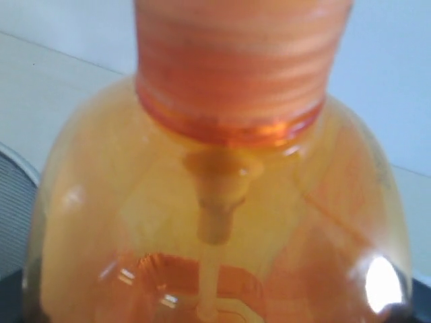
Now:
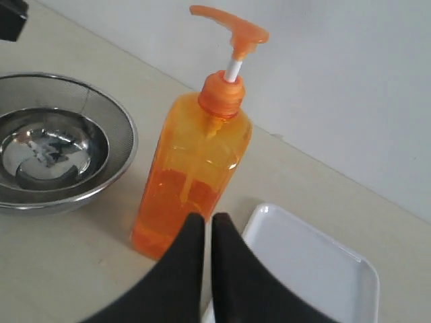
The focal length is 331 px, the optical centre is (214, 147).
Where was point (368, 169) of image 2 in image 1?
[424, 147]
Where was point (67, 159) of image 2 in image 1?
out of view
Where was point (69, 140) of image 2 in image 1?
out of view
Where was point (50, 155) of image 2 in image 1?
out of view
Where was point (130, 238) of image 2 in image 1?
out of view
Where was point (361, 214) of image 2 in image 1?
out of view
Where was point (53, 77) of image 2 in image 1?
out of view
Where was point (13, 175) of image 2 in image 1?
out of view
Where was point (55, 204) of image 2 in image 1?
out of view
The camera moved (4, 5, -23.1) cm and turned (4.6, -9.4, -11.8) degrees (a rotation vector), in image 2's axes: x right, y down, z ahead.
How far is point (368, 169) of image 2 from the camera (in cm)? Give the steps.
Same point in image 1: (424, 147)
Lens distortion: small
With the camera's turn undone = (424, 147) rotated by (-4.6, 9.4, 11.8) degrees = (504, 231)
Shift in x = 504 - 368 = 136 px
Pixels from centre = 504 - 214 = 290 px
Depth = (focal length * move right - pixels from centre * move ahead) / shift = (331 * 4 - 290 * (-23.1)) / 136 = (1324 - (-6699)) / 136 = 8023 / 136 = 59.0 cm
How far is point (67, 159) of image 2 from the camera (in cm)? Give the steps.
Same point in image 1: out of view, so can't triangulate
Estimated depth: about 42.8 cm
